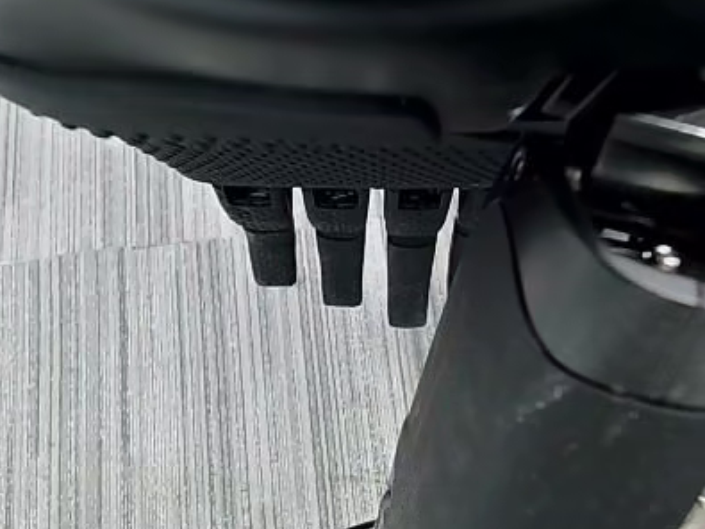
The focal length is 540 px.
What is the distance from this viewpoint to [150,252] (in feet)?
2.418

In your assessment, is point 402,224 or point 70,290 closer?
point 402,224

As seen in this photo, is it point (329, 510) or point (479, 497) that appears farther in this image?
point (329, 510)

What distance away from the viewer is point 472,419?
0.205ft

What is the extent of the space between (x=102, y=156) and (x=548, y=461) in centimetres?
84.1

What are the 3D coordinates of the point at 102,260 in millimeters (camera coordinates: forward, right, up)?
(739, -325, 5)

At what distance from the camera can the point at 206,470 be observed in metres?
0.638

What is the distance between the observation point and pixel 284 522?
0.613 metres

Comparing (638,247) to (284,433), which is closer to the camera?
(638,247)

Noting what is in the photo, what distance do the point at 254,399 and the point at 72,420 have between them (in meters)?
0.216

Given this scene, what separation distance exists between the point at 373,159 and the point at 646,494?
5.3 cm

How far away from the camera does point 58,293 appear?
2.387ft

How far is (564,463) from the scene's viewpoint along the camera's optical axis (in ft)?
0.190

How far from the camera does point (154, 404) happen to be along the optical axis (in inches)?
26.29

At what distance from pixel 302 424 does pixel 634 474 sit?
618 millimetres

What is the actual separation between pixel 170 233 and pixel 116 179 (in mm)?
116

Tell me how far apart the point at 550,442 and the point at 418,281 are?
4.52 inches

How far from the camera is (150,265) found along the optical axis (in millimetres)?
731

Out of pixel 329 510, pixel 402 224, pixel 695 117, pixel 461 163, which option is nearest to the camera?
pixel 695 117

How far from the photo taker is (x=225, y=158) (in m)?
0.080

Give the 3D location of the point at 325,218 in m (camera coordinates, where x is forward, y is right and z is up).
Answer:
(0.142, -0.007, 0.012)

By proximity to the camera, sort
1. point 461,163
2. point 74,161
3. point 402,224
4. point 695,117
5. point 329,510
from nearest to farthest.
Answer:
point 695,117 → point 461,163 → point 402,224 → point 329,510 → point 74,161

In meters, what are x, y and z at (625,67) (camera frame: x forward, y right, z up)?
(0.052, 0.026, 0.019)
